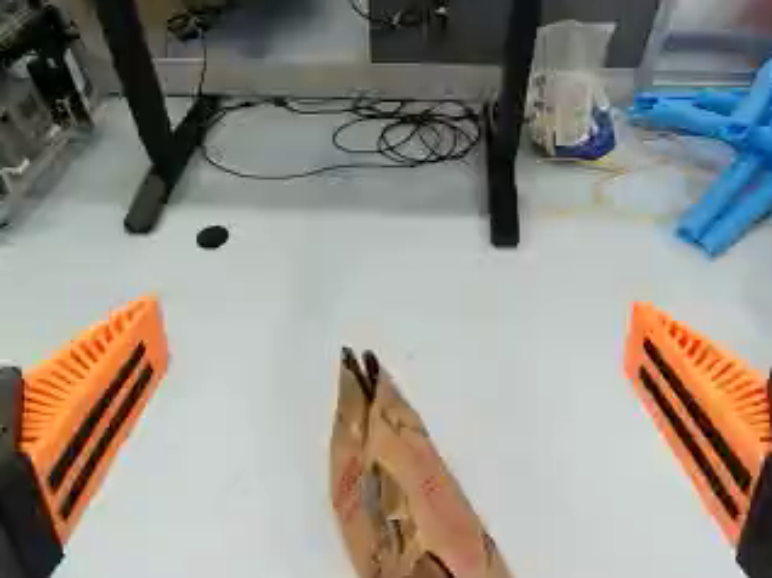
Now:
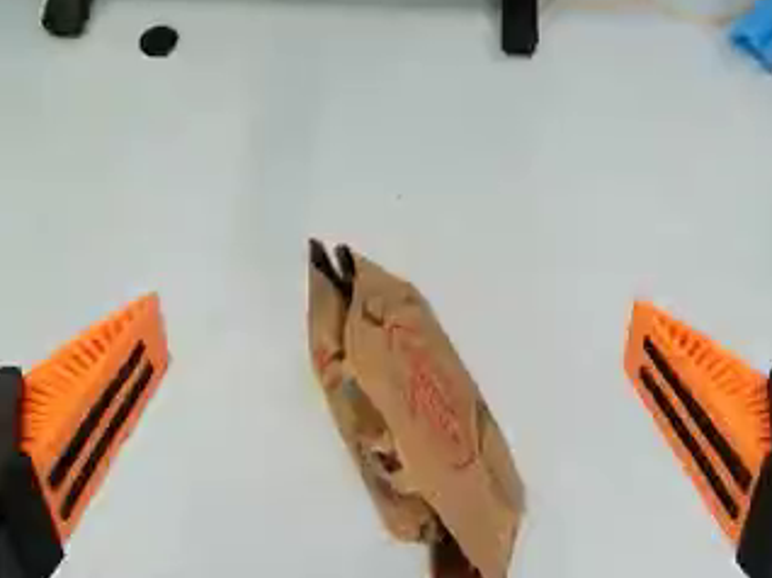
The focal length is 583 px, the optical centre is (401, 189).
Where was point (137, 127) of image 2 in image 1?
[189, 301]
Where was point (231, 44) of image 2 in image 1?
[272, 240]
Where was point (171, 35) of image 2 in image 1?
[223, 232]
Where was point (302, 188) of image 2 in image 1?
[325, 350]
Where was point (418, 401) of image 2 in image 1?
[429, 493]
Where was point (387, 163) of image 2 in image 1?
[398, 330]
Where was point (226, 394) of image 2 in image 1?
[248, 535]
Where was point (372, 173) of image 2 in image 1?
[385, 338]
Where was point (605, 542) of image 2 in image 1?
out of view
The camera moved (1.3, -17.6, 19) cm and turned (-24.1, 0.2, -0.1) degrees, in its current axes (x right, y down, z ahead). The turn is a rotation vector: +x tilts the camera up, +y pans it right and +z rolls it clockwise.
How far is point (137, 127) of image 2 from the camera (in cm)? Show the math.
In image 1: (189, 301)
Lens distortion: small
With the camera's turn undone = (189, 301) rotated by (24.1, -0.2, 0.1) degrees = (185, 52)
Shift in y = 52 - 127 = -75 px
Pixels from centre = 52 - 189 = -137 px
Depth = (focal length × move down - pixels from centre × move ahead) / shift = (583 × (-17.6) - (-137) × 19) / (-75) = (-10260.8 - (-2603)) / (-75) = -7657.8 / (-75) = 102.1 cm
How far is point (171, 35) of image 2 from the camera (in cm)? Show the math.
In image 1: (223, 232)
Lens distortion: small
With the camera's turn undone = (223, 232) rotated by (24.1, -0.2, 0.1) degrees = (210, -22)
Shift in y = -22 - 35 = -57 px
Pixels from centre = -22 - 189 = -211 px
Depth = (focal length × move down - pixels from centre × move ahead) / shift = (583 × (-17.6) - (-211) × 19) / (-57) = (-10260.8 - (-4009)) / (-57) = -6251.8 / (-57) = 109.7 cm
